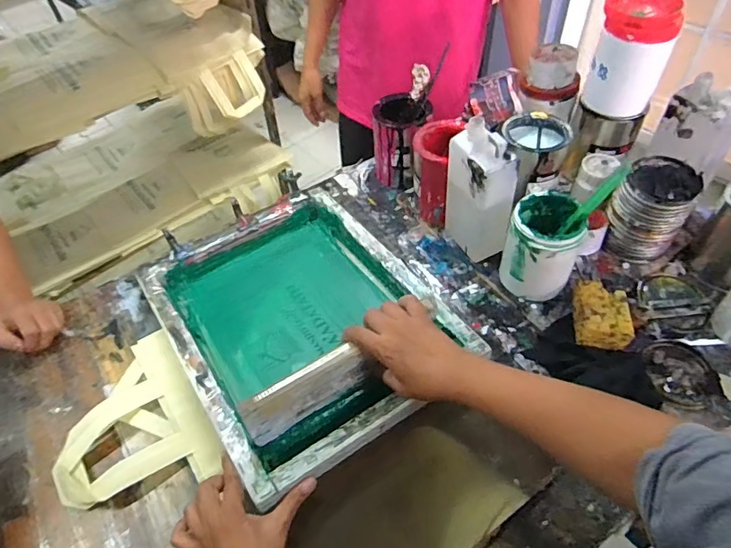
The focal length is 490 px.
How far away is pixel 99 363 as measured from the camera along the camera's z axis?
761 millimetres

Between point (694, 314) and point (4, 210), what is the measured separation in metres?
1.781

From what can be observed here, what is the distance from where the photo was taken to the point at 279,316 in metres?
0.768

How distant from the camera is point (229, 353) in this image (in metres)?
0.733

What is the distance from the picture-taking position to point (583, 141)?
0.851 metres

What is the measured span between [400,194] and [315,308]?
30.9 centimetres

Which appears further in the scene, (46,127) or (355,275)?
(46,127)

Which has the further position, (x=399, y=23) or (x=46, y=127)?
(x=46, y=127)

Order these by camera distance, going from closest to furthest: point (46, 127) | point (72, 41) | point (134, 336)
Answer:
point (134, 336), point (46, 127), point (72, 41)

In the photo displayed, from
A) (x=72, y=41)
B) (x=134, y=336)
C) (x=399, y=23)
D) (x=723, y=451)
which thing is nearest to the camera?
(x=723, y=451)

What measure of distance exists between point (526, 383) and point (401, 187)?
1.791 feet

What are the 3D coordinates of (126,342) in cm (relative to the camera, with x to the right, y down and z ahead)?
(-38.4, 11.0, 78.0)

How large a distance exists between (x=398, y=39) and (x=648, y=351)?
2.591ft

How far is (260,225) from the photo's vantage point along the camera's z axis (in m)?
0.873

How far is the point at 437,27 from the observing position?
3.425ft

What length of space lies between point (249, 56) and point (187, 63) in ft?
0.538

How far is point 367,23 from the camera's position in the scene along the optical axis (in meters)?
1.092

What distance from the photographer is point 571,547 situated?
1.795 feet

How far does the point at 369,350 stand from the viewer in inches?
22.35

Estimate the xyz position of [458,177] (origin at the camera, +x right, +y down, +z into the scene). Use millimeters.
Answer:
(140, -145, 732)

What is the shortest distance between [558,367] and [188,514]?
501mm

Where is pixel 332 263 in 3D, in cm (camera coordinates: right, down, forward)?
(-5.7, -1.9, 84.1)

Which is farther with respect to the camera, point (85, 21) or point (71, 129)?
point (85, 21)
